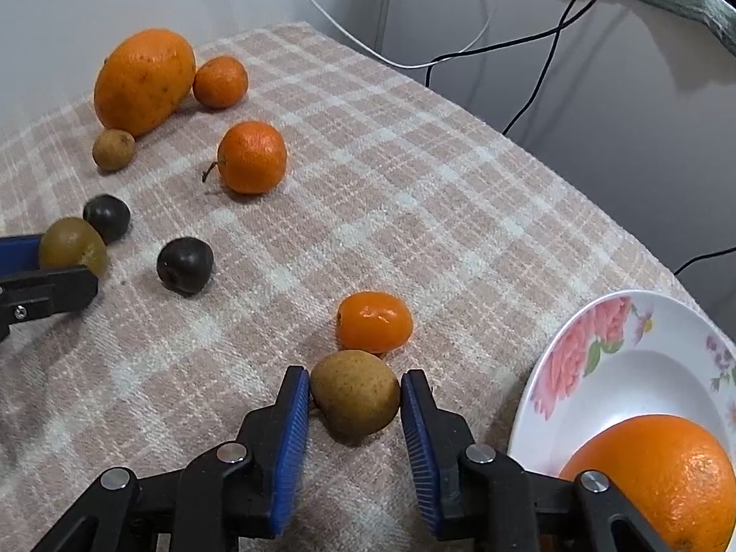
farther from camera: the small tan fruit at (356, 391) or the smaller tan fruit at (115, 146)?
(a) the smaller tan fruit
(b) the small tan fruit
(a) the smaller tan fruit
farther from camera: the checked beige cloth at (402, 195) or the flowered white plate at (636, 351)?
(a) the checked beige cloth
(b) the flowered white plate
(a) the checked beige cloth
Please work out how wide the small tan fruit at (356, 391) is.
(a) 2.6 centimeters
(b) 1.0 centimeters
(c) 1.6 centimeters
(a) 2.6 centimeters
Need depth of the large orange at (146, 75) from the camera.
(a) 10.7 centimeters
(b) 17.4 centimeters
(b) 17.4 centimeters
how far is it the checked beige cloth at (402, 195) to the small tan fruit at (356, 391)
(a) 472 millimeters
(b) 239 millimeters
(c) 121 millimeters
(c) 121 millimeters
